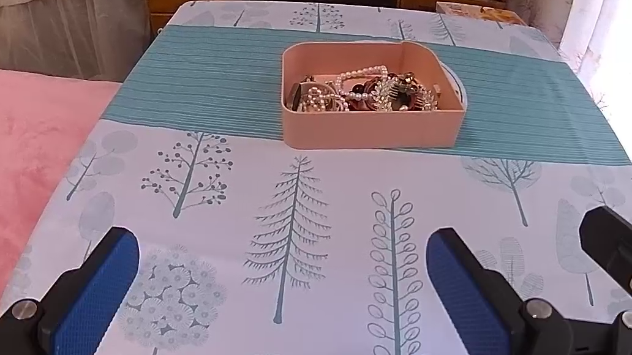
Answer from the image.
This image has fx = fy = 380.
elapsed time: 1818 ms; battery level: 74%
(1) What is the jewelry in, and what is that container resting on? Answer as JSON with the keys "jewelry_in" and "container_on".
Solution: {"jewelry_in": "open box", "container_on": "table"}
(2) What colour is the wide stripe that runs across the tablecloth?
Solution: Teal
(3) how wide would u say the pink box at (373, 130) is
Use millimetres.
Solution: 188
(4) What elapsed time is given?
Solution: The elapsed time given is 1818 ms.
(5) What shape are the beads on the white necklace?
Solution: Small and round
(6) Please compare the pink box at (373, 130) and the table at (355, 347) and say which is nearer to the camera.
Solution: table
